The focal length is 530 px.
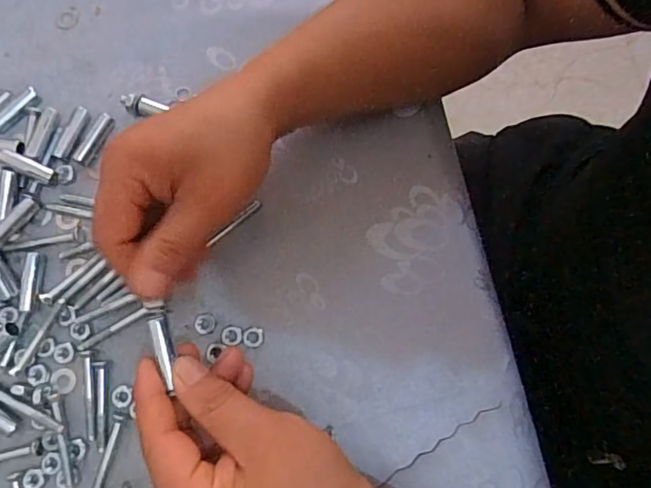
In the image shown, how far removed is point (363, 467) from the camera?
0.33m

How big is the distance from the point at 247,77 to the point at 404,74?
4.23 inches

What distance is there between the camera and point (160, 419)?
0.26 meters

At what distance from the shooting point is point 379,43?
321 mm

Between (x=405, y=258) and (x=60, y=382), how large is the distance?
0.790 ft

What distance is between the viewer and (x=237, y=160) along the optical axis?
0.28m

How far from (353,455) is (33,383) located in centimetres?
20.9

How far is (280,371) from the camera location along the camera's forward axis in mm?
341

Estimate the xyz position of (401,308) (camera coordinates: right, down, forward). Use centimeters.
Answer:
(5.1, 4.3, 35.3)

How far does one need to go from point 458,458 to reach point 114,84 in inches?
13.82

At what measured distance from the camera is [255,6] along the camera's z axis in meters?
0.40

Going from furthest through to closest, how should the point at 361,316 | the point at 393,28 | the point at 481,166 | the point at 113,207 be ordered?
1. the point at 481,166
2. the point at 361,316
3. the point at 393,28
4. the point at 113,207

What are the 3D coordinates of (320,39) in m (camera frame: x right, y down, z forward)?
(-0.003, -0.119, 0.307)

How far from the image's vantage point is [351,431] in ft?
1.09

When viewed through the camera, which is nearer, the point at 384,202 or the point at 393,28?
the point at 393,28

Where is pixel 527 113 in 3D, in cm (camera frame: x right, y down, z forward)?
(25.1, -16.2, 65.3)

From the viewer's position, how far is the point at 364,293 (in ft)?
1.16

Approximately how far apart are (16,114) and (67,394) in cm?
19.8

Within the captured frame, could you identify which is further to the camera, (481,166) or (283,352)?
(481,166)

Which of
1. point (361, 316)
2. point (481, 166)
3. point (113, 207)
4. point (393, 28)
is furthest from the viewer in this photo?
point (481, 166)

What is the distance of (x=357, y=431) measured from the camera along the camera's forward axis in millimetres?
334

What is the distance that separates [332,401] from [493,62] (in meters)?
0.26
